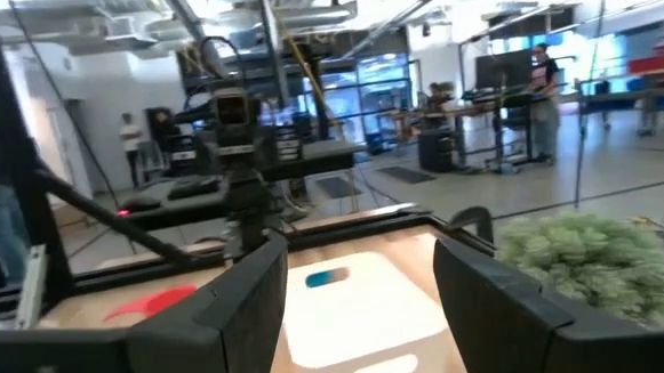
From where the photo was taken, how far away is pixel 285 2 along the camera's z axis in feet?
15.260

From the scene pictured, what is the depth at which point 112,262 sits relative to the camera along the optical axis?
0.816 m

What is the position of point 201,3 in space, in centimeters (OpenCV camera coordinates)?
(-155.1, -217.7, 438.8)

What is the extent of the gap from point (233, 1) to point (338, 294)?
4822 millimetres

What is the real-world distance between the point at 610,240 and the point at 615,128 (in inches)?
243.15

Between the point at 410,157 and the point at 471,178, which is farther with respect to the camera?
the point at 410,157

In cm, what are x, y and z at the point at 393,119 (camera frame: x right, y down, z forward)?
(91.6, -99.8, 550.0)

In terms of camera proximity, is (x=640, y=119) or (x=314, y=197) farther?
(x=640, y=119)

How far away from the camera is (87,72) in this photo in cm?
484.0

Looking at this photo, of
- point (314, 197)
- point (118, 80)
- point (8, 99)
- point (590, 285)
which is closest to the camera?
point (590, 285)

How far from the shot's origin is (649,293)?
294 mm

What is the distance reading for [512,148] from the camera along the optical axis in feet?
15.769

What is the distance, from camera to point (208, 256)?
0.750 meters

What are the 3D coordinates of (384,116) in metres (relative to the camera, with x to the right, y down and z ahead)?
(0.780, -1.031, 5.499)

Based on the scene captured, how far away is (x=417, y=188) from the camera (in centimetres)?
444.8

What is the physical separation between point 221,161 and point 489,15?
575.6cm

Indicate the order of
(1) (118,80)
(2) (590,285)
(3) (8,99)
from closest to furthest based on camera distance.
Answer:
(2) (590,285) < (3) (8,99) < (1) (118,80)

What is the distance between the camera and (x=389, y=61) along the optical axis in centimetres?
539.6

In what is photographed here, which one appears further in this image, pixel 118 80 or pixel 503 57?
pixel 118 80

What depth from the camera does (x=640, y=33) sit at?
4.836 metres

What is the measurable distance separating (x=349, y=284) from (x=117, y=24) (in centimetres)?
527.7

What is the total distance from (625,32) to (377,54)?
3271mm

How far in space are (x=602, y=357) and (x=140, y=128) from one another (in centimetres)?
573.7
